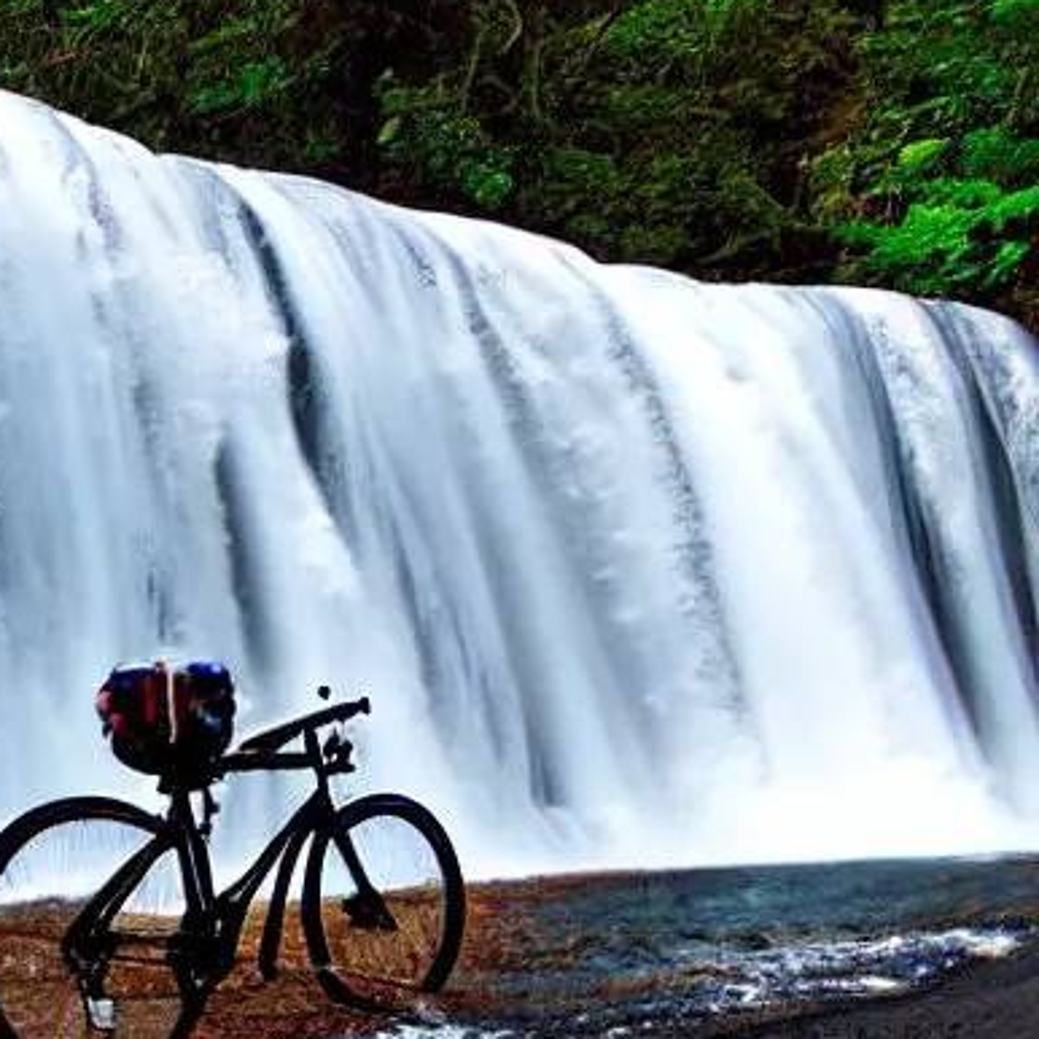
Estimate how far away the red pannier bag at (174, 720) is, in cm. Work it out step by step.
Endpoints: (95, 708), (236, 708)
Physical span ~ 26.2 cm
Span in pixels = 236 - 95 = 141 px
Focal length ~ 1520 px
Depth = focal length * physical span / span in pixels = 1520 * 26.2 / 141 = 282.4 cm
